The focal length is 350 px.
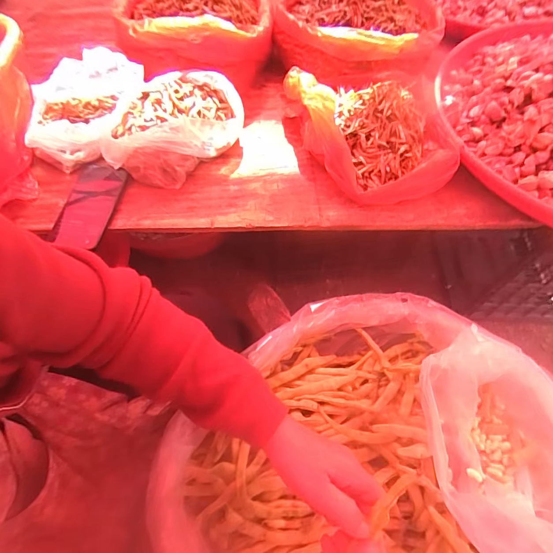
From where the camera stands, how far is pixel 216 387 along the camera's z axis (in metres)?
0.35

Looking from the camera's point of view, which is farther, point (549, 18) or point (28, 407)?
point (549, 18)

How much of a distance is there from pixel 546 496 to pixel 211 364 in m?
0.43

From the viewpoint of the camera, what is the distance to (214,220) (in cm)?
55.9

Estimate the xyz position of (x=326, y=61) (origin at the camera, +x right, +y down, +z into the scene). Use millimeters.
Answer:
(94, -401, 660)

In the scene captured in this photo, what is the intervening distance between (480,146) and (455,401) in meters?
0.44

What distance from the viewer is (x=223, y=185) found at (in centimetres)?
59.9

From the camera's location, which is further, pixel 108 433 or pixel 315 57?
pixel 315 57

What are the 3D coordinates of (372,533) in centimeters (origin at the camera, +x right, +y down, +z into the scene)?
(8.3, 22.2, 30.5)

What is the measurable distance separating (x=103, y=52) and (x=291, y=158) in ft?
1.19

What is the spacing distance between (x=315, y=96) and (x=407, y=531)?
64.9cm

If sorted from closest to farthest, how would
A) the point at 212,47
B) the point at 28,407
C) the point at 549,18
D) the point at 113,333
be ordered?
the point at 113,333 < the point at 28,407 < the point at 212,47 < the point at 549,18

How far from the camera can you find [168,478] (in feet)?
1.38

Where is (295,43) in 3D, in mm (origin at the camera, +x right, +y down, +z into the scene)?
(37, -460, 698)

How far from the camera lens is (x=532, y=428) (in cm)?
44.8

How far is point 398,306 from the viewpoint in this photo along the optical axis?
0.56 m

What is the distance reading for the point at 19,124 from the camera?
60.1 cm

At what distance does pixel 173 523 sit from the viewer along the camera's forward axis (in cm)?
39.4

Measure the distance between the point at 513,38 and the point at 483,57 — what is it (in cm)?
11.5

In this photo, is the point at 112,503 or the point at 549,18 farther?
the point at 549,18

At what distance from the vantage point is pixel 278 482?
0.44 meters

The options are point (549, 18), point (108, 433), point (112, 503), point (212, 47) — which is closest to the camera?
point (108, 433)

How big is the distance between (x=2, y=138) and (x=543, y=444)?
861 millimetres
